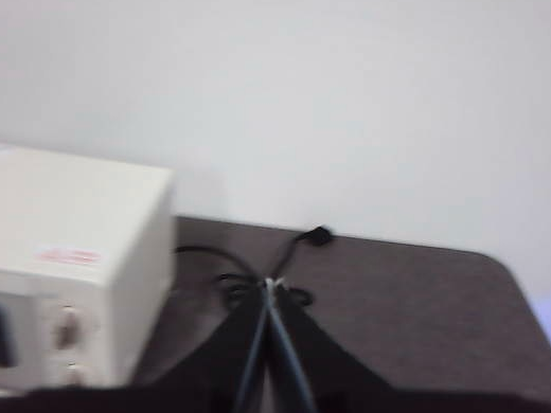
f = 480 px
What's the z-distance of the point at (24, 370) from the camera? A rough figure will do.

46 cm

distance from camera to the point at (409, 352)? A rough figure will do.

64 cm

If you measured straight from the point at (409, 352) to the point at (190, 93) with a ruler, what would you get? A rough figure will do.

48 cm

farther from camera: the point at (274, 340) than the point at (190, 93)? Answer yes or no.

No

